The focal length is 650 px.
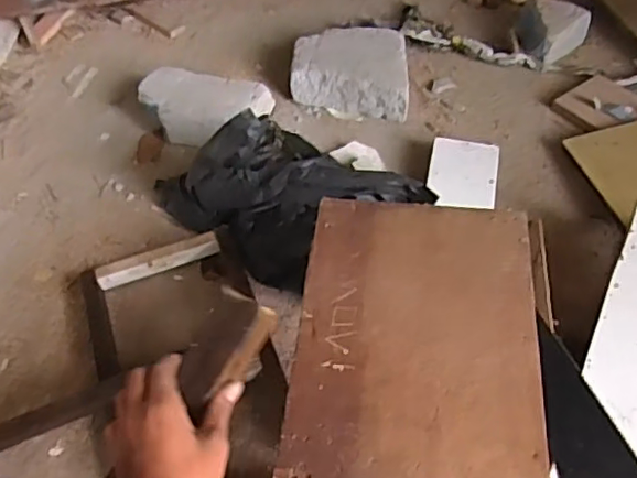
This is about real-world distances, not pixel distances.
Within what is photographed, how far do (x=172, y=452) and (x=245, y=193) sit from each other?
513mm

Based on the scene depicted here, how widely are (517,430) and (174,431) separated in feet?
0.928

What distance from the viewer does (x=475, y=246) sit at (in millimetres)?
679

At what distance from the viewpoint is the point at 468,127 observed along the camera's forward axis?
1115 mm

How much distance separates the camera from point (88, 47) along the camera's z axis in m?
1.258

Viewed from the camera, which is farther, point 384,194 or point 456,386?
point 384,194

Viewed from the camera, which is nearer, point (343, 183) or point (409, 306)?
point (409, 306)

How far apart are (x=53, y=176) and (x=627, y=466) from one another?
0.902 meters

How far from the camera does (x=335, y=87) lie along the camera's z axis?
112.4cm

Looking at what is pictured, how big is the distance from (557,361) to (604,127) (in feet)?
1.595

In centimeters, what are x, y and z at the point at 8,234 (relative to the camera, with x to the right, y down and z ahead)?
(-46.3, -0.7, 97.7)

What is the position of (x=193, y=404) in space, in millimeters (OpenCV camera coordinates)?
(-102, 136, 536)

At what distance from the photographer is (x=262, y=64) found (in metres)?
1.244

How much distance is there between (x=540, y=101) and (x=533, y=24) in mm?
172

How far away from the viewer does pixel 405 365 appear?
59.3 centimetres

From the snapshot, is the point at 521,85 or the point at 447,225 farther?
the point at 521,85

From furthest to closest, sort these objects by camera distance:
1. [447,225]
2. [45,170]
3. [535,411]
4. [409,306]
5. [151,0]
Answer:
[151,0] > [45,170] > [447,225] > [409,306] > [535,411]

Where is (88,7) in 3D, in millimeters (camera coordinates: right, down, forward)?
(-458, -462, 1303)

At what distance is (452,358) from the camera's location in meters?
0.600

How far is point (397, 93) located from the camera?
1.095 metres

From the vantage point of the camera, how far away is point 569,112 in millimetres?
1130

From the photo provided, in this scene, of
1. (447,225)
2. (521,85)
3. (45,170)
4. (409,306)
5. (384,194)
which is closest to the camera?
(409,306)

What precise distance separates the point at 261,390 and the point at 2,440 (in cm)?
29.3
